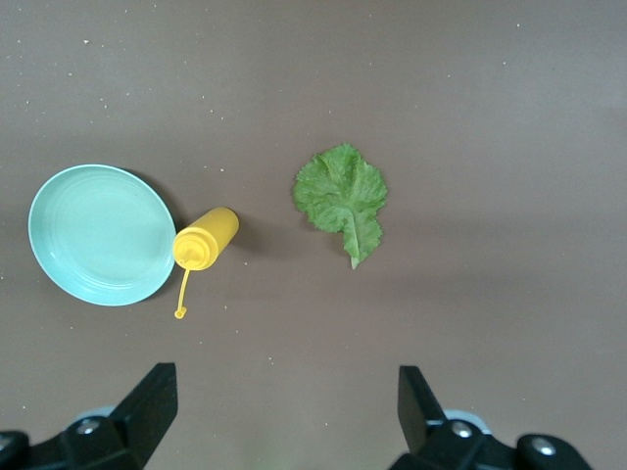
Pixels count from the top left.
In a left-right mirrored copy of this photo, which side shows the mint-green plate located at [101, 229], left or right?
right
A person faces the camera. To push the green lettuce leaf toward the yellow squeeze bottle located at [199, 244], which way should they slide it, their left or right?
right
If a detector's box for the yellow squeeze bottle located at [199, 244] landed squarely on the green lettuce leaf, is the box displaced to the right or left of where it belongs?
right
